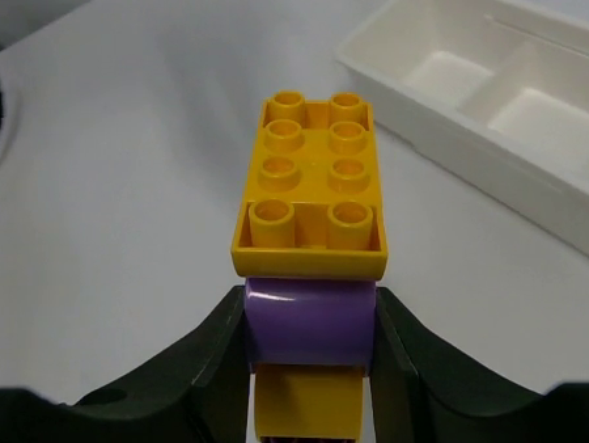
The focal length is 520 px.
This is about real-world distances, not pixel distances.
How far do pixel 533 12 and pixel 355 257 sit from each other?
27.0cm

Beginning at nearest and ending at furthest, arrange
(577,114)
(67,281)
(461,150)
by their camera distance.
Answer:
(461,150)
(577,114)
(67,281)

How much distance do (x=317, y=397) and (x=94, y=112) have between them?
17.60 inches

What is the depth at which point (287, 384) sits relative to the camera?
0.134 meters

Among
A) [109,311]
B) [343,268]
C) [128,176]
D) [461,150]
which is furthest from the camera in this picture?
[128,176]

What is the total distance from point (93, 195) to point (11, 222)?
8.2cm

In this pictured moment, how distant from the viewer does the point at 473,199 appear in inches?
12.30

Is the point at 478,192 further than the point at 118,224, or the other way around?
the point at 118,224

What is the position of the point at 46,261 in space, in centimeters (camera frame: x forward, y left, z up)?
(40.9, 19.3, -3.1)

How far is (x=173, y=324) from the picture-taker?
33.5 centimetres

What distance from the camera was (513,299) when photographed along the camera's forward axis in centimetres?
27.1

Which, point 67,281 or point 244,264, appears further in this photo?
point 67,281

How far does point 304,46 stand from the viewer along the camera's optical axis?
1.491ft

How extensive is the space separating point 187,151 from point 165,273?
11.4 centimetres

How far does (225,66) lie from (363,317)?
0.403m

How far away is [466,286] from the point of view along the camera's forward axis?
284 mm

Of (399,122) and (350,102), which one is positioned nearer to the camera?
(350,102)

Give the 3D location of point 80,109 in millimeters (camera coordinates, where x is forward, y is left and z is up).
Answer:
(516, 210, 110)

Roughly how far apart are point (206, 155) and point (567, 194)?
0.886 ft

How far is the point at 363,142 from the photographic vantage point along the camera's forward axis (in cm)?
12.6

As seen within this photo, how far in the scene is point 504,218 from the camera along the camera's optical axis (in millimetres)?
299

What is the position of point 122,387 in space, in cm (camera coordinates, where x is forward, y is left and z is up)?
(8.2, 2.7, -2.6)

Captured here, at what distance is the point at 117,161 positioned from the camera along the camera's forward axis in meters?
0.450
